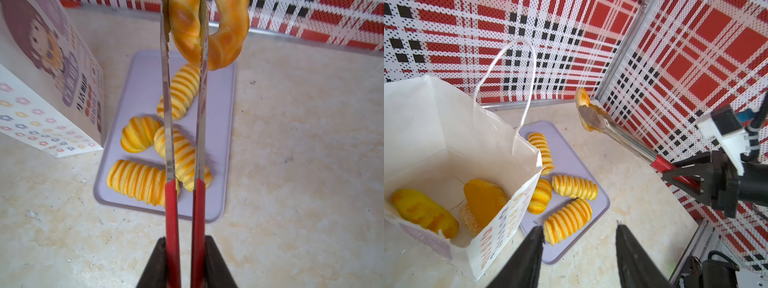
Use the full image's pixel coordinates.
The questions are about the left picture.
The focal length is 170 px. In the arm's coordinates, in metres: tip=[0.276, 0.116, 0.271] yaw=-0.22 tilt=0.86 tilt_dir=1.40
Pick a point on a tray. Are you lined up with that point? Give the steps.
Tray: pixel (218, 129)
Going straight down, the gripper lands at: (183, 251)
Gap right in the image ≈ 0.064 m
Gap up in the image ≈ 0.203 m
Image right, in the arm's axes = (cos(yaw), sin(yaw)) = (cos(-0.22), sin(-0.22)) = (0.976, -0.218)
Image up, in the arm's axes = (-sin(yaw), cos(yaw)) = (0.218, 0.976)
Move = gap right × image right + gap up × image up = 0.064 × (0.976, -0.218) + 0.203 × (0.218, 0.976) = (0.107, 0.184) m
Target = tip + move = (0.276, 0.116) + (0.107, 0.184) = (0.383, 0.300) m
Distance to move = √(0.107² + 0.184²) = 0.213 m
Lined up (within 0.02 m)? 0.213 ≥ 0.02, so no
